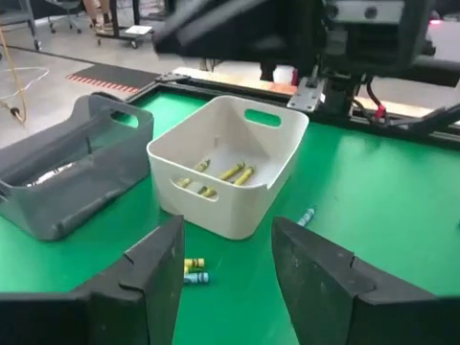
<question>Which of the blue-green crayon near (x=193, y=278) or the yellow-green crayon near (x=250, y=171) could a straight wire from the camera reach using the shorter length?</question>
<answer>The blue-green crayon</answer>
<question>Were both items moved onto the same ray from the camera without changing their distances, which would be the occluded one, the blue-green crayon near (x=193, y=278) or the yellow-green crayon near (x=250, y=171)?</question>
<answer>The yellow-green crayon</answer>
